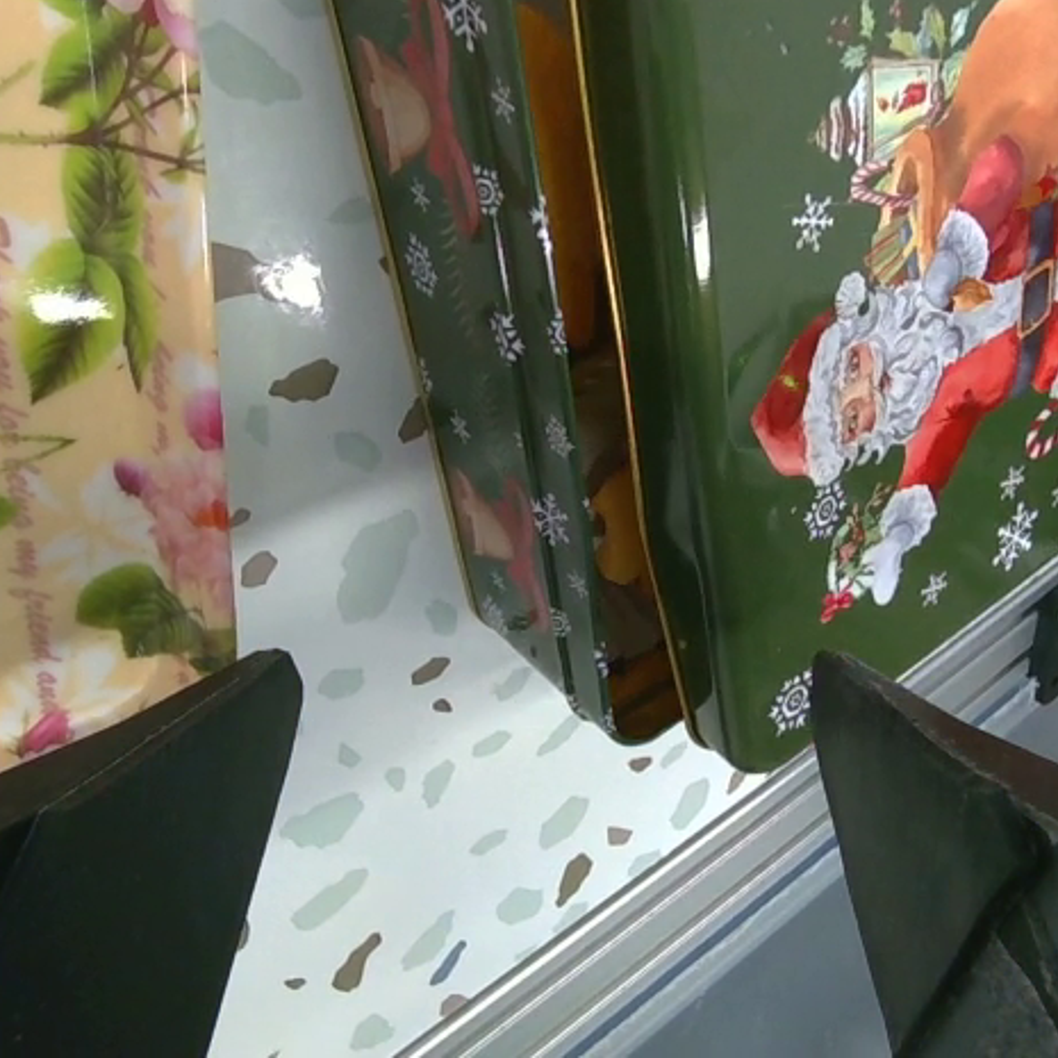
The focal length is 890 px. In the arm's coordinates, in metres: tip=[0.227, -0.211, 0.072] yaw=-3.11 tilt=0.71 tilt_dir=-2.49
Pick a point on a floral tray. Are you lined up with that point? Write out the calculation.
Floral tray: at (46, 533)
Where the gripper would land if lowered straight down: (394, 526)
Offset right in the image ≈ -0.064 m
Offset up in the image ≈ 0.018 m
Image right, in the arm's axes = (cos(yaw), sin(yaw)) = (cos(-3.11), sin(-3.11)) = (-1.000, -0.032)
Image up, in the arm's axes = (-sin(yaw), cos(yaw)) = (0.032, -1.000)
Move = offset right * image right + offset up * image up = -0.064 * (-1.000, -0.032) + 0.018 * (0.032, -1.000) = (0.065, -0.016) m
New position = tip + move = (0.227, -0.211) + (0.065, -0.016) = (0.292, -0.227) m
Distance to move = sqrt(0.065^2 + (-0.016)^2) = 0.067 m
Lined up (within 0.02 m)? 0.067 >= 0.02, so no
